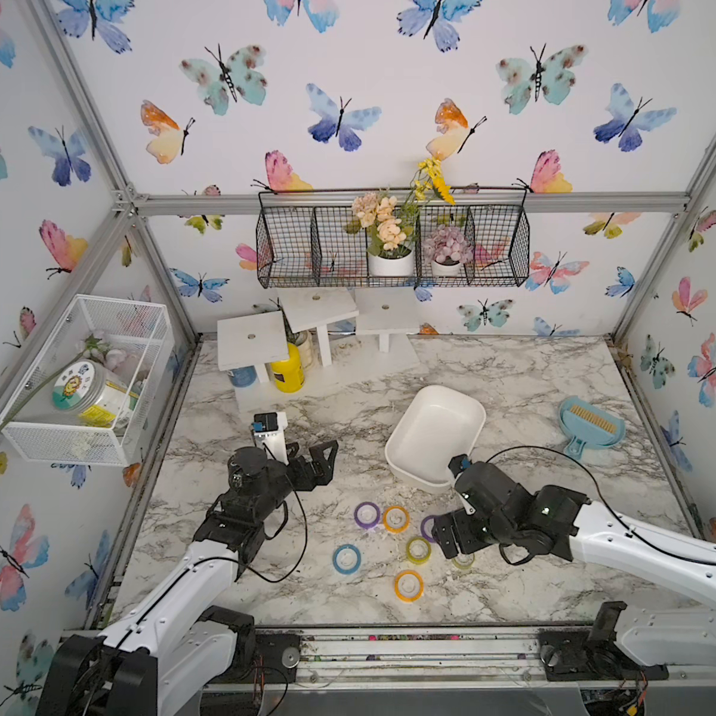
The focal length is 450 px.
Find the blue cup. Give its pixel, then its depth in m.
(245, 376), 1.077 m
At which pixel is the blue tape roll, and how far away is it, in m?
(336, 565), 0.850 m
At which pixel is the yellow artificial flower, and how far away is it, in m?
(434, 178), 0.829 m
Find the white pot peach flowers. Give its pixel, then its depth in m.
(388, 223), 0.820 m
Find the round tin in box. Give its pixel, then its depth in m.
(82, 385), 0.643 m
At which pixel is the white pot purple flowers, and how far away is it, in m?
(448, 247), 0.889 m
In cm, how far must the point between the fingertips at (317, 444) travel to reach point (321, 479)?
10.1
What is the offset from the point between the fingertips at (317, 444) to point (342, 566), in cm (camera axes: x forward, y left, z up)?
0.7, -4.8, -23.3
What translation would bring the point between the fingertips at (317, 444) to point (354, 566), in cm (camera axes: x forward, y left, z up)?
0.5, -6.9, -23.2
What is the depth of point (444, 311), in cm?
122.4
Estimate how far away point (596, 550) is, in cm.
52.3
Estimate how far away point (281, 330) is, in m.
1.030
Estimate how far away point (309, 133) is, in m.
0.872
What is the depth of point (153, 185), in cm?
94.1
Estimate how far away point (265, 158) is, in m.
0.908
